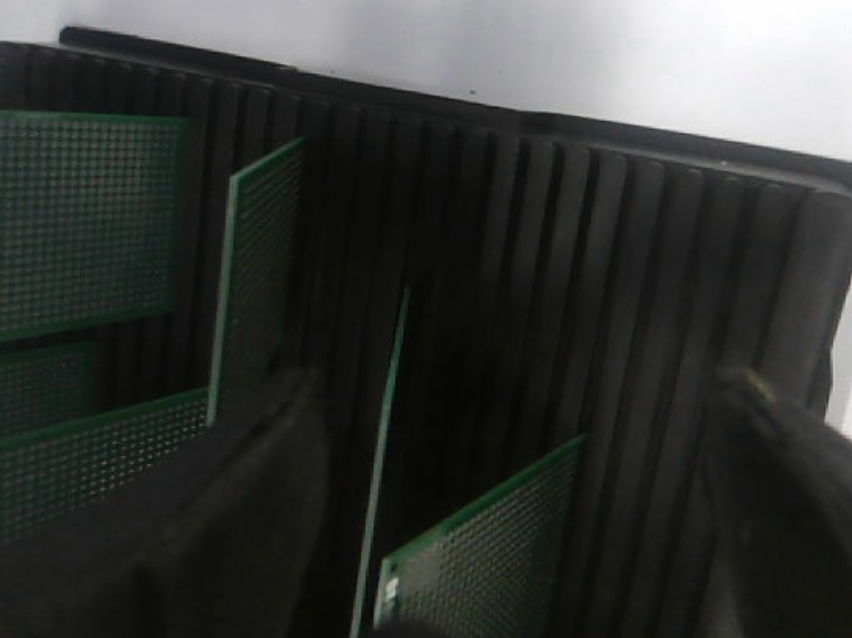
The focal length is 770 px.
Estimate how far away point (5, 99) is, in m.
0.242
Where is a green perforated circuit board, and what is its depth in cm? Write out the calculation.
Position in the image: (88, 181)
Endpoints: (92, 115), (92, 323)
Size in pixels = 323 − 115 = 208 px
Physical size ≈ 5.8 cm
Depth = focal length × physical size / size in pixels = 770 × 5.8 / 208 = 21.5 cm
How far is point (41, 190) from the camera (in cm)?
20.1
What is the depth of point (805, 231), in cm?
18.1
